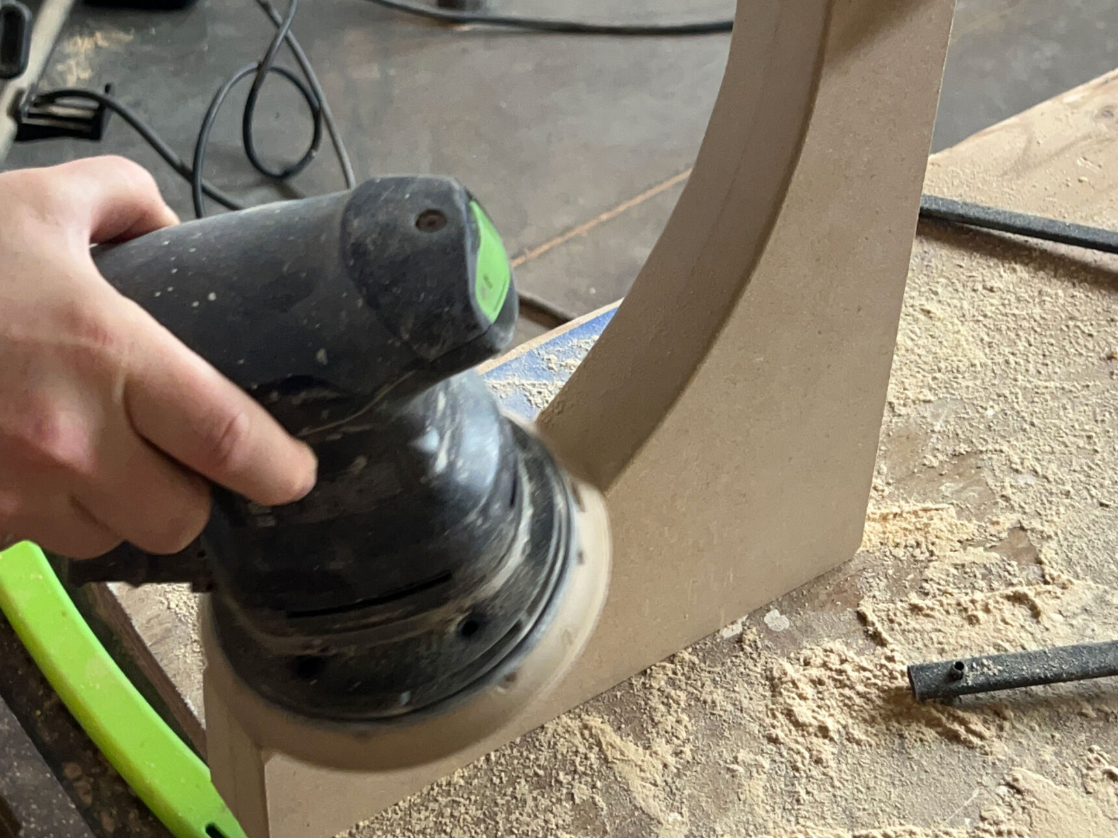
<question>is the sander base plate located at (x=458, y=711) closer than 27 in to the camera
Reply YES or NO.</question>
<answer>NO</answer>
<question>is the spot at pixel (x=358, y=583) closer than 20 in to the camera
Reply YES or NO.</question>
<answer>NO</answer>
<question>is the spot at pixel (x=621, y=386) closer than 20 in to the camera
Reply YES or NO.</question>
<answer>NO</answer>
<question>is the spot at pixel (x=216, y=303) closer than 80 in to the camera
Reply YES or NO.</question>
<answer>YES</answer>
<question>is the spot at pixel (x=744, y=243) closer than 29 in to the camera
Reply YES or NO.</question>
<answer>NO</answer>
